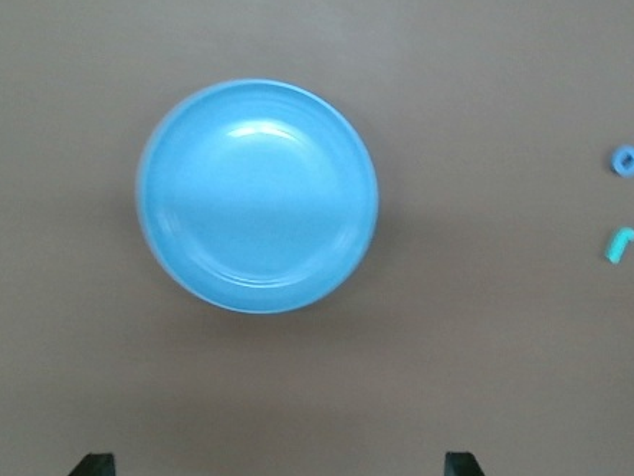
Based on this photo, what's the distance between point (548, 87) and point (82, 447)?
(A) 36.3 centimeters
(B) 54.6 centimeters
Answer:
B
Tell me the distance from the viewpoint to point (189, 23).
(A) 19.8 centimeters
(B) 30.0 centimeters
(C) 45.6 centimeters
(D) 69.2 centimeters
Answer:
C
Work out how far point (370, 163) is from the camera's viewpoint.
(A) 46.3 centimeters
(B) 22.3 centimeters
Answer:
A
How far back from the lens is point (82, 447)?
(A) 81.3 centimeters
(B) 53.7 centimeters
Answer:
B
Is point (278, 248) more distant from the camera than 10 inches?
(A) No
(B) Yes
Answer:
B
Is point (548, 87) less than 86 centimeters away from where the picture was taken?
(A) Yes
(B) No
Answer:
A
